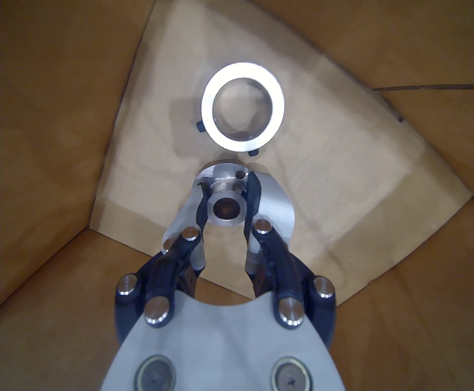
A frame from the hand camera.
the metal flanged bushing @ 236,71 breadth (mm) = 49
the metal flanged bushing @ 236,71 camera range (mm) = 95
